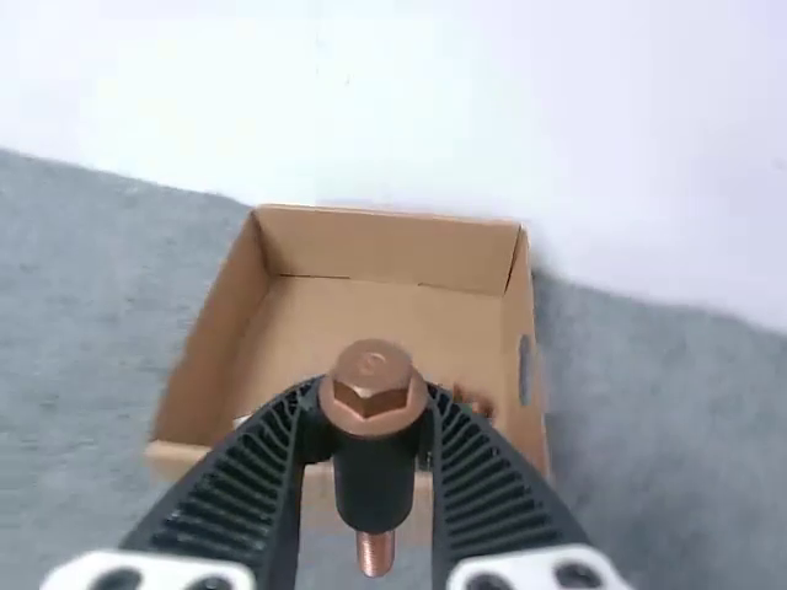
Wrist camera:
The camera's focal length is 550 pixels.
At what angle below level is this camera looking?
~47 deg.
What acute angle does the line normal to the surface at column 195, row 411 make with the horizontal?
~4 deg.
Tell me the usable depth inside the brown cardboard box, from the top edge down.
~0.06m.
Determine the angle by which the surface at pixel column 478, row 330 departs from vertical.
~89 deg.
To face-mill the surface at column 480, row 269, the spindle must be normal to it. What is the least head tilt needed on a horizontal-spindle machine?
~4 deg.
